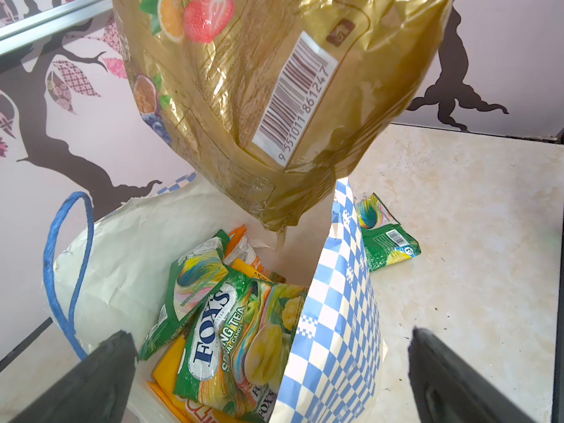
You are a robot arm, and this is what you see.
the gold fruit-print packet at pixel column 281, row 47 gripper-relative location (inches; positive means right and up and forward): [+0, +3, +4]
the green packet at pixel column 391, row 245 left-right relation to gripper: right
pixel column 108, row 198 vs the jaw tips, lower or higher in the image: higher
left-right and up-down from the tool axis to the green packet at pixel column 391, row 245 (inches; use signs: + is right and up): [+8, -8]
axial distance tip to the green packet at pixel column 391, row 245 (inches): 12
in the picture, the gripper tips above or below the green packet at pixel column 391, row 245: below
